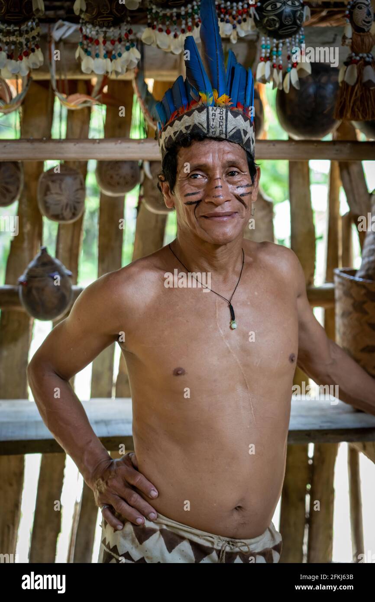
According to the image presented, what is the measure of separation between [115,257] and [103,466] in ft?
4.88

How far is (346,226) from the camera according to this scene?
10.5ft

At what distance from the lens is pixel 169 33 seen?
2189mm

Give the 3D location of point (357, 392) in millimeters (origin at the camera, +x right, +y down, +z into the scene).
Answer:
(536, 288, 2096)

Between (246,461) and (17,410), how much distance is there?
1.22 m

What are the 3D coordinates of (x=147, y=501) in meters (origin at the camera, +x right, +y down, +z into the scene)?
(-0.11, 0.53, 1.76)

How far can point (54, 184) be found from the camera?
105 inches

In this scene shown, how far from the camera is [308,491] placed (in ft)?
10.5

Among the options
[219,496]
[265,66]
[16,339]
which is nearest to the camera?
[219,496]

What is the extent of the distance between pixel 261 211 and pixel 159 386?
1568 mm

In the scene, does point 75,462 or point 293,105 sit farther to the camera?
point 293,105

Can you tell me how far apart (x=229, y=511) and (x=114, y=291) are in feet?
2.12

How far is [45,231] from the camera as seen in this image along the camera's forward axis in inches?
287

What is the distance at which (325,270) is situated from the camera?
10.6ft

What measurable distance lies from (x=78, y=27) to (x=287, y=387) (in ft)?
4.92

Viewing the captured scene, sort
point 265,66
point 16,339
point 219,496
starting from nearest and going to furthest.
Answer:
1. point 219,496
2. point 265,66
3. point 16,339

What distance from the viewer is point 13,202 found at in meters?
2.69

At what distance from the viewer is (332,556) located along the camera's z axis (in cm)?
325

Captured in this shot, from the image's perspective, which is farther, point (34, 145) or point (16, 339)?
point (16, 339)

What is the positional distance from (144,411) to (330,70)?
1.54 meters

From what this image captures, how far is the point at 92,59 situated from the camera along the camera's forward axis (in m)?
2.22

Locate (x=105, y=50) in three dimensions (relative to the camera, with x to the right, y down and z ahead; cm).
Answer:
(-28, -85, 224)
